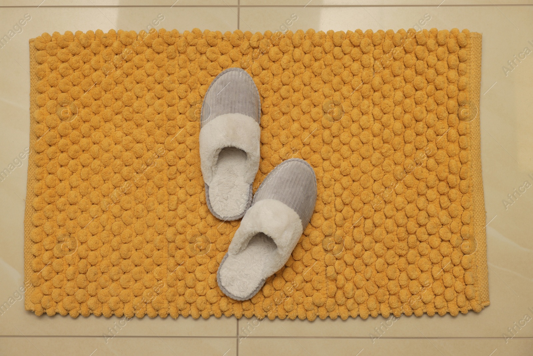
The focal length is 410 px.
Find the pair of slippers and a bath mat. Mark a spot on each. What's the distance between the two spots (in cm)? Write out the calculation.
Pair of slippers: pixel (237, 181), depth ≈ 72.0 cm
Bath mat: pixel (312, 115), depth ≈ 73.6 cm
Offset in the image plane ≈ 17.8 cm
Depth offset = 73.6 − 72.0 = 1.6 cm
Total distance = √(offset in the image plane² + depth offset²) = √(17.8² + 1.6²) = 17.9 cm
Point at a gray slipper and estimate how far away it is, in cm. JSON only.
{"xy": [230, 142], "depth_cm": 68.7}
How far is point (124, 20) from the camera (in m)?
0.771
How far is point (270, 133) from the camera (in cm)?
74.0
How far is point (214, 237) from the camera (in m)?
0.728
